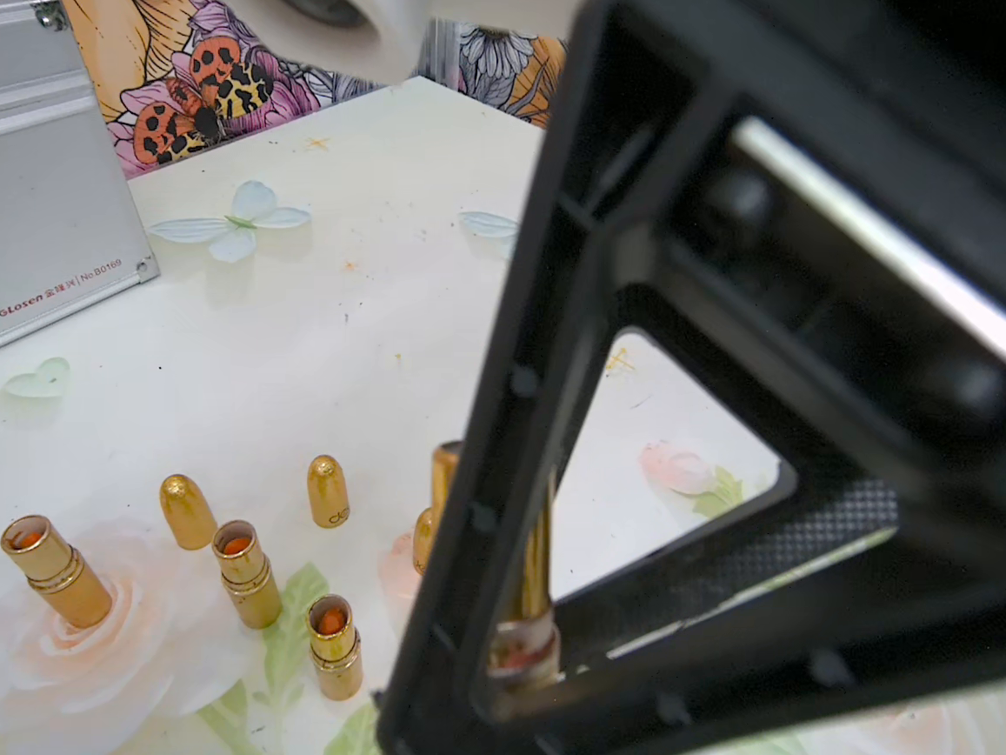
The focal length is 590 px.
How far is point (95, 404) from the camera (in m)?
0.350
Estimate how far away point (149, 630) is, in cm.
26.9
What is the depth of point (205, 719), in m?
0.247
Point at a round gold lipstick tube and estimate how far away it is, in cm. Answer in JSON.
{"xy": [53, 565], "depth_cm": 23.8}
